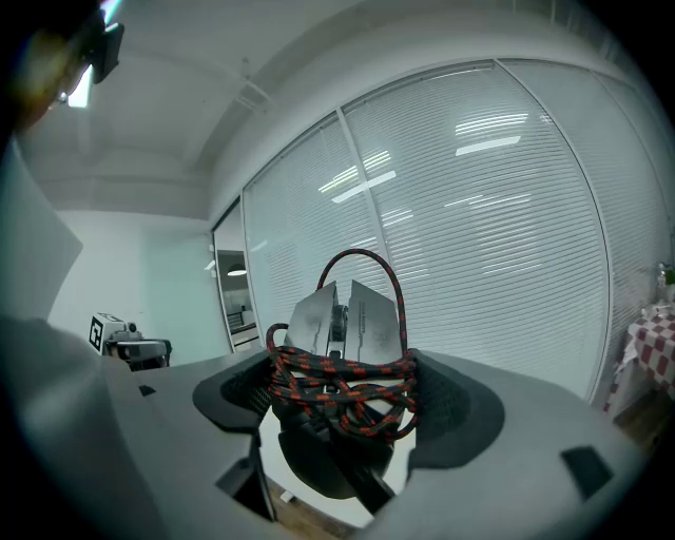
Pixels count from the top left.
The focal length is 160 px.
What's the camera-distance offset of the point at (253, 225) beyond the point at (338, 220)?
42 centimeters
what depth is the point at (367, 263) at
81 centimeters
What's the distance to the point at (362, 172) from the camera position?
81 centimeters
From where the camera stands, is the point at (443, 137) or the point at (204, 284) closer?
The point at (443, 137)
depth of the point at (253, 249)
131 centimeters
